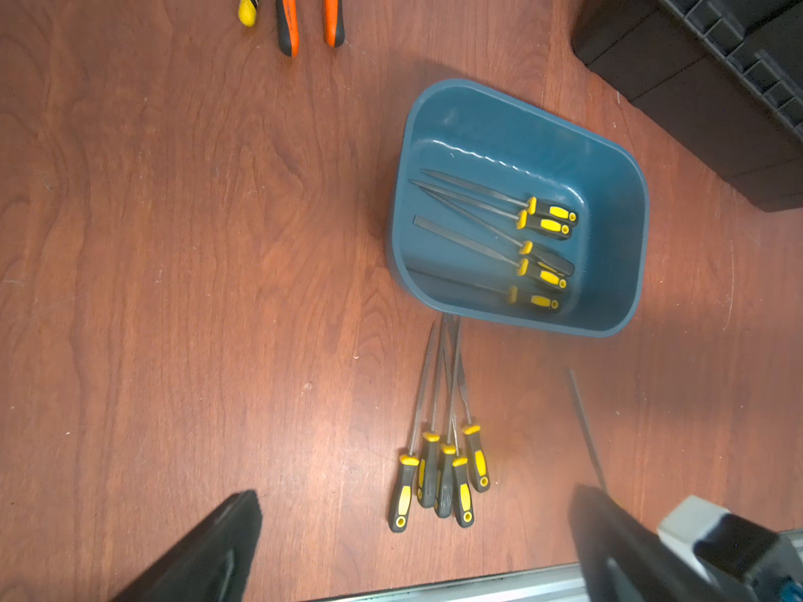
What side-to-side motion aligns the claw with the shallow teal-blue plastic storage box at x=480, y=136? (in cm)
Something like 5.8 centimetres right.
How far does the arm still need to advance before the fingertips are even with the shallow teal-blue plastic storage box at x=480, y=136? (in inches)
About 11.3 inches along the axis.
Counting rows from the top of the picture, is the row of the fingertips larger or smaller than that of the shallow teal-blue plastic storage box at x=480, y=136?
The row number is larger for the fingertips.
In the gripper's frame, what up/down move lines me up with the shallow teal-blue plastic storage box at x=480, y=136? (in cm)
It's 7.8 centimetres up in the gripper's frame.
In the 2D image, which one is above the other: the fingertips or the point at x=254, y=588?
In the 2D image, the fingertips are above the point at x=254, y=588.
